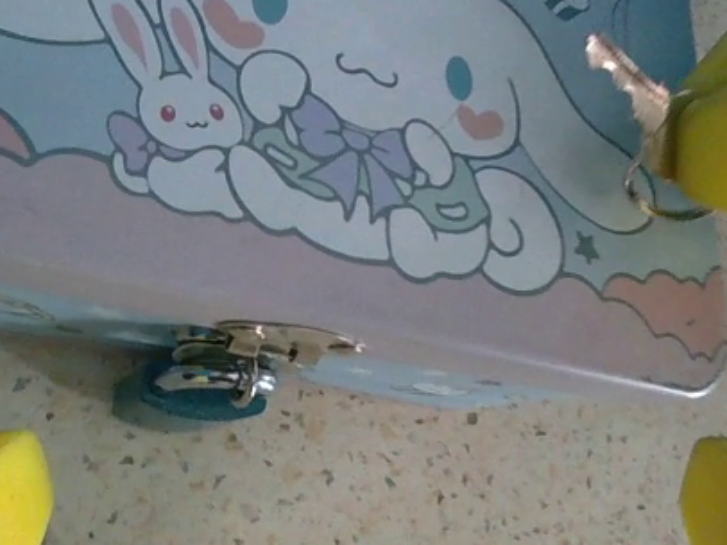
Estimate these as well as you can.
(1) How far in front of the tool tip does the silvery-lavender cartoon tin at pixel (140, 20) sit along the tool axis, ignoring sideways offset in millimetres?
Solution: 26 millimetres
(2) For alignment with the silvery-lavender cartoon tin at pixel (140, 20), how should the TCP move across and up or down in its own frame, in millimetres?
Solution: left 30 millimetres; up 54 millimetres
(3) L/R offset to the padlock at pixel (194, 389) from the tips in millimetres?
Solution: left 30 millimetres
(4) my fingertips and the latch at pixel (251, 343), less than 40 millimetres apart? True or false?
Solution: true
